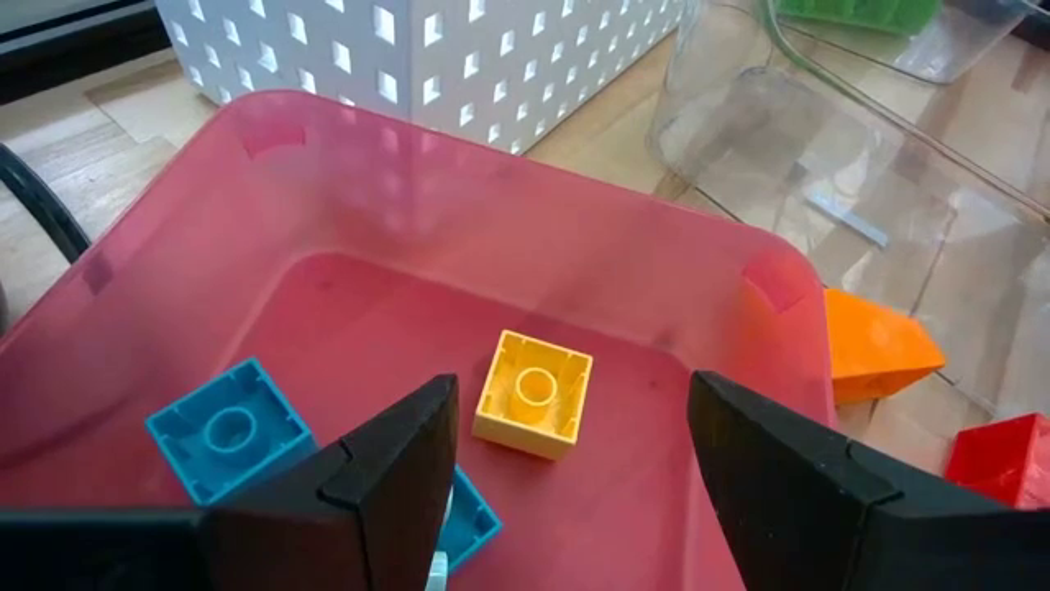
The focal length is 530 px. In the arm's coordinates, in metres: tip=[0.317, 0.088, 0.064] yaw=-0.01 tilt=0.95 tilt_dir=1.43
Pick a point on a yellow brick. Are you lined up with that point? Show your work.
Yellow brick: at (534, 391)
Going straight down, the gripper lands at: (518, 491)
Gap right in the image: about 0.002 m
Gap up in the image: about 0.027 m
Image right, in the arm's axes = (cos(yaw), sin(yaw)) = (cos(-0.01), sin(-0.01)) = (1.000, -0.010)
Image up, in the arm's axes = (-sin(yaw), cos(yaw)) = (0.010, 1.000)
Move = gap right * image right + gap up * image up = 0.002 * (1.000, -0.010) + 0.027 * (0.010, 1.000) = (0.002, 0.027) m
Goal = tip + move = (0.317, 0.088) + (0.002, 0.027) = (0.319, 0.115) m
Distance to move = sqrt(0.002^2 + 0.027^2) = 0.027 m
Lined up (within 0.02 m)? 0.027 >= 0.02, so no
